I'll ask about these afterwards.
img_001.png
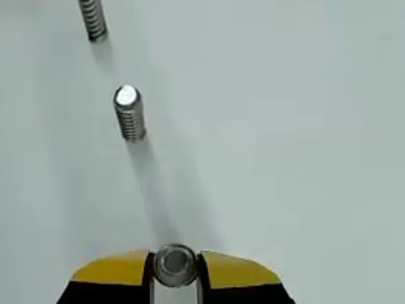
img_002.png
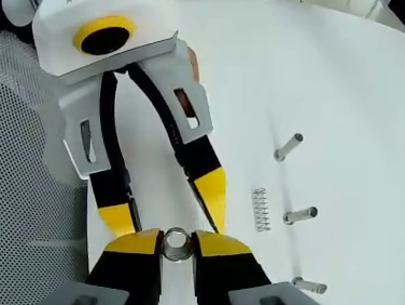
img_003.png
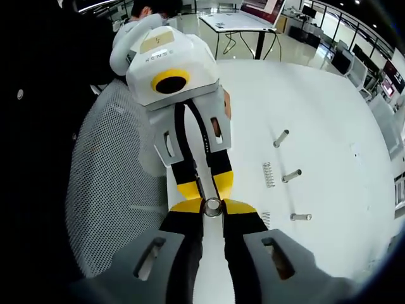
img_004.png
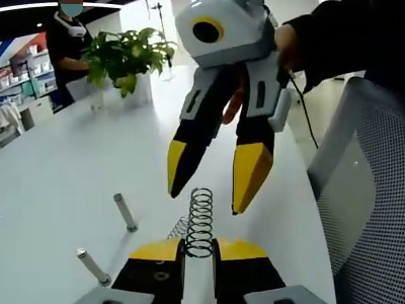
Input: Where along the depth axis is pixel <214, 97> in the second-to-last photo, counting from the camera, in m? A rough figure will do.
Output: 0.12m.
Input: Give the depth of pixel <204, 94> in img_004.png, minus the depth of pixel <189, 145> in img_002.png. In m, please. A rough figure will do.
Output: 0.05m.
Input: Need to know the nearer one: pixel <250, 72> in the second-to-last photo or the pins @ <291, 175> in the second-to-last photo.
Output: The pins @ <291, 175> in the second-to-last photo.
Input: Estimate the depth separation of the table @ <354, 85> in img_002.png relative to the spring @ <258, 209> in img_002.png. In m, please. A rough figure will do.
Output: 0.12m.
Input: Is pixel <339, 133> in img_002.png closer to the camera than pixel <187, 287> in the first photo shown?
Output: Nope.
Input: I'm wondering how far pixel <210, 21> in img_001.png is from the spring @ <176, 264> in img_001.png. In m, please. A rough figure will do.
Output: 0.21m.
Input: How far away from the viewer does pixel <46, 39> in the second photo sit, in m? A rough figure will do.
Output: 0.06m.
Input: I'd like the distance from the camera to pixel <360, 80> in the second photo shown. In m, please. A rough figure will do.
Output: 0.40m.
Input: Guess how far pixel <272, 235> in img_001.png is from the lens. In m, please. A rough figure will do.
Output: 0.21m.
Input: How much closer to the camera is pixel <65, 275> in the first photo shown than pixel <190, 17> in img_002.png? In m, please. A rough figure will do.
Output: 0.22m.
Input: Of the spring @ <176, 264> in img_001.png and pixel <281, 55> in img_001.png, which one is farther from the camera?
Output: Pixel <281, 55> in img_001.png.
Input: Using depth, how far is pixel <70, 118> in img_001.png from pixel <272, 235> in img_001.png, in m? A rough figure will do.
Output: 0.16m.
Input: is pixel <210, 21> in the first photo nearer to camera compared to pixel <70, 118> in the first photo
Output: Nope.
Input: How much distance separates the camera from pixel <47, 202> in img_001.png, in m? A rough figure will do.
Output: 0.19m.
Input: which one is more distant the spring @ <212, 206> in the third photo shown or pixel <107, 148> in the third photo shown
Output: Pixel <107, 148> in the third photo shown.
